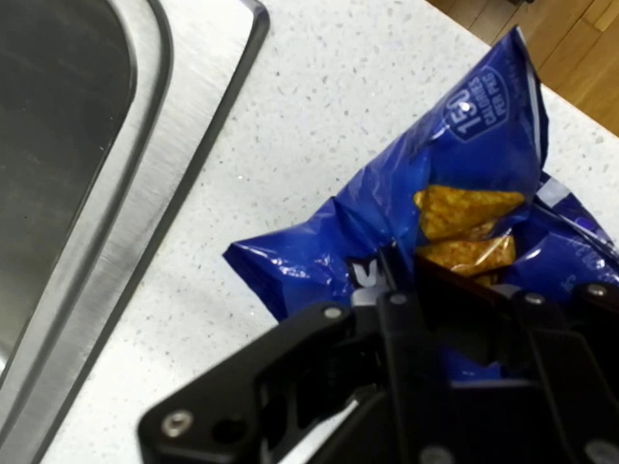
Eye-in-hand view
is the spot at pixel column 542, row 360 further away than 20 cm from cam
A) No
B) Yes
A) No
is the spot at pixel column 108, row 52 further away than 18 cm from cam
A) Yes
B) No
A) Yes
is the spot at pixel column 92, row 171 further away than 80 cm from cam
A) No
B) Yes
A) No
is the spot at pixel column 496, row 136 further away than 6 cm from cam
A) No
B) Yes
B) Yes
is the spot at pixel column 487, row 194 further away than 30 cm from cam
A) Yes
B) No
B) No
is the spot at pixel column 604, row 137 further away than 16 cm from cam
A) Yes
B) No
A) Yes
